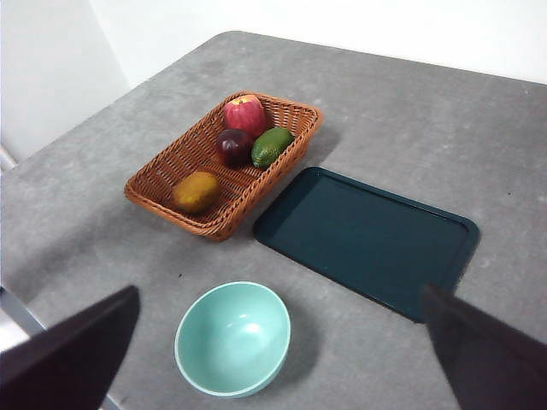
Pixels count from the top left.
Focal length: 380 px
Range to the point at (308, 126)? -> about 594 millimeters
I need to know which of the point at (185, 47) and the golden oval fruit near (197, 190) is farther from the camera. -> the point at (185, 47)
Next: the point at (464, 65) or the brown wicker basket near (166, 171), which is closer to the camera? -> the brown wicker basket near (166, 171)
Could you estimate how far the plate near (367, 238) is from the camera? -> about 508 millimeters
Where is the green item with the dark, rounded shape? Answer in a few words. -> In the brown basket
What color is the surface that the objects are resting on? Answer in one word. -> Gray
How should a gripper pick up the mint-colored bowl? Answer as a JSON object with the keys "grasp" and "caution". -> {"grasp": "pinch the rim with one finger inside and one outside", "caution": "grip gently and keep it level while lifting"}
